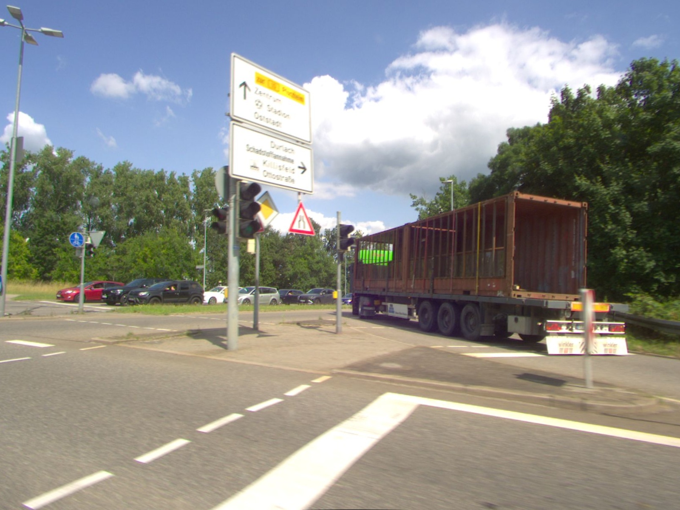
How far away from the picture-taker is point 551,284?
476 inches

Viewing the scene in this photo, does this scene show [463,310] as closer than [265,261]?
Yes

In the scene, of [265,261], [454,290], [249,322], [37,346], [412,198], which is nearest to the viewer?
[37,346]

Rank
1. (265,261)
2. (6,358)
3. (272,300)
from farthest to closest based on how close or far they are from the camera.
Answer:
(265,261) > (272,300) > (6,358)

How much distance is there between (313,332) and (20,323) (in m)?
8.97

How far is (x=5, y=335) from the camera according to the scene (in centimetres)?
1017

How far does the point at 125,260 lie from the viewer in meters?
75.4

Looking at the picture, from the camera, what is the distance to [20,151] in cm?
1556

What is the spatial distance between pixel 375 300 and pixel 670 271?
1471 cm

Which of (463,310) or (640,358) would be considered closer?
(640,358)

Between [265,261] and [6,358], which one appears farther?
[265,261]

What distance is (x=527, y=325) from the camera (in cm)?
968

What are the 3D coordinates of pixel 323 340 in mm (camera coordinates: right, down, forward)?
(-410, 2113, 10722)

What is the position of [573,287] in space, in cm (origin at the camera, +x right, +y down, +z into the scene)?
(645, 86, 1134)

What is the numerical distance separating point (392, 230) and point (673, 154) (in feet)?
37.9

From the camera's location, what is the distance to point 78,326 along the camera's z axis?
12.5 meters

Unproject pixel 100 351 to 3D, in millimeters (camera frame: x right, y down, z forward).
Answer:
(-4643, 1798, 8203)

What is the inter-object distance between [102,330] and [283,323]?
572cm

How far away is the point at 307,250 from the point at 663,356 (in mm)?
71281

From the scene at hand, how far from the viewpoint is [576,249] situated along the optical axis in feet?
37.1

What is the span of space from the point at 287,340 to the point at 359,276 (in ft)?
36.1

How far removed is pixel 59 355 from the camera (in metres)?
7.83

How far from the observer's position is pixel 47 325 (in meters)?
12.5
